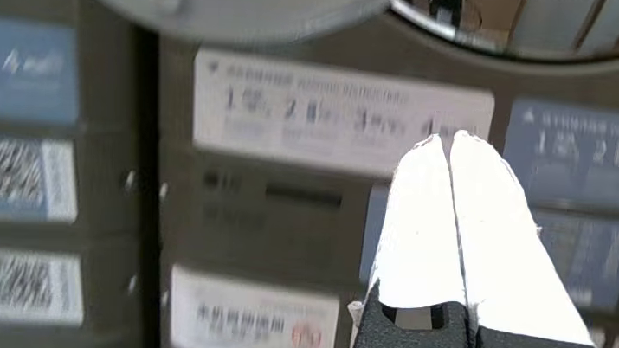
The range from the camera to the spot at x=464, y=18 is 0.485 metres.
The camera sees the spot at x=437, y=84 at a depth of 0.511 metres.
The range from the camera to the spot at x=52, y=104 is 0.607 metres.
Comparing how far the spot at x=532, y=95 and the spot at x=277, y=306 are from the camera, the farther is the spot at x=277, y=306.
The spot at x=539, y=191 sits 0.529 metres from the camera.
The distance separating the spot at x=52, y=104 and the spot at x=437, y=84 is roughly 0.382 metres.
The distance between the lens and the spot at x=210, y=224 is 0.612 metres.
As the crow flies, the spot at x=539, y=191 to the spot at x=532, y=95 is 0.097 metres.
